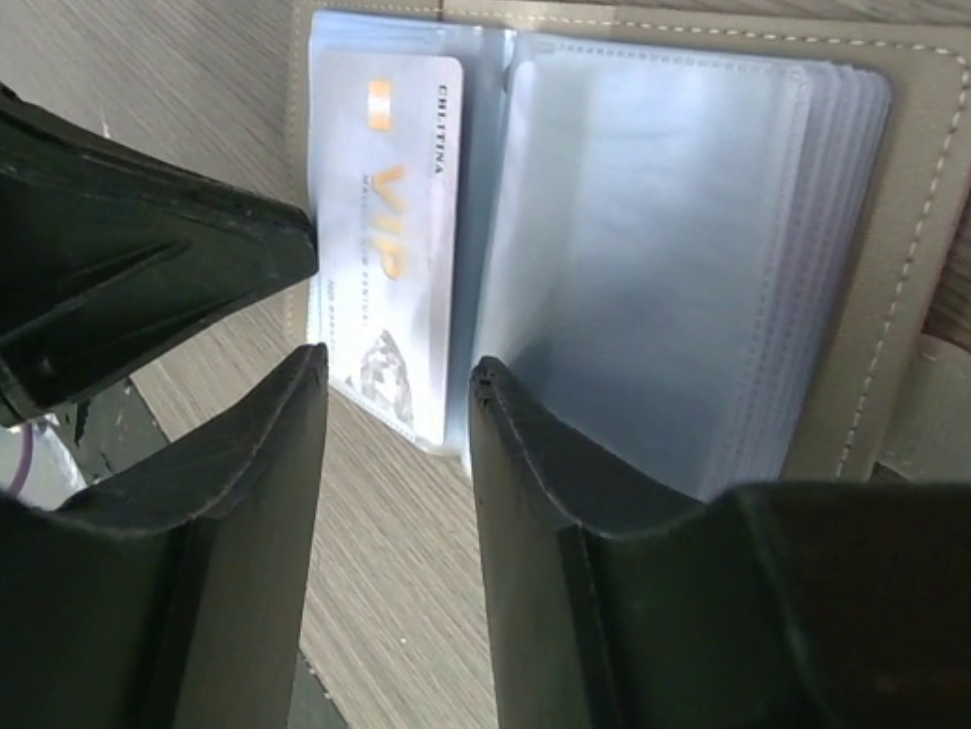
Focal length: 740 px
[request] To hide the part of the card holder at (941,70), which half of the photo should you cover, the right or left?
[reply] Right.
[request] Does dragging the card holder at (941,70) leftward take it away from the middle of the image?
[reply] No.
